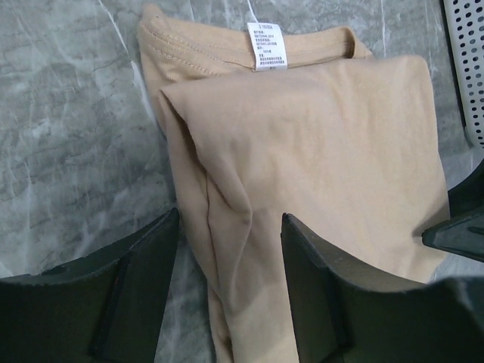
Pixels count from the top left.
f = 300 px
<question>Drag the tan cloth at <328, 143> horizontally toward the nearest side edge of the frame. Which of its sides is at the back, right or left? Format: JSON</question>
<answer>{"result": "left"}</answer>
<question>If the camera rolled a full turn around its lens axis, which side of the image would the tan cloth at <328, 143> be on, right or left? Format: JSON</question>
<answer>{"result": "right"}</answer>
